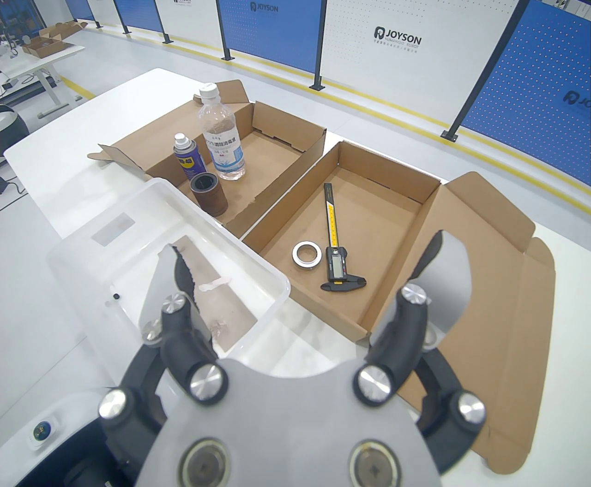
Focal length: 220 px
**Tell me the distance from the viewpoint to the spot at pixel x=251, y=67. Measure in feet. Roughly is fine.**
About 9 ft.

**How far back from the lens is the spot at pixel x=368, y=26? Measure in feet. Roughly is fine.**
About 6 ft.

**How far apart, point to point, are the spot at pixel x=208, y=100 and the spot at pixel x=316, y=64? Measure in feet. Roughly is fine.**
About 8 ft.

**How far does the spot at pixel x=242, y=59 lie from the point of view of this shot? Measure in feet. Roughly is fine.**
About 9 ft.

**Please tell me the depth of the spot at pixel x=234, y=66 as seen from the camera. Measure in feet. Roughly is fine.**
About 9 ft.

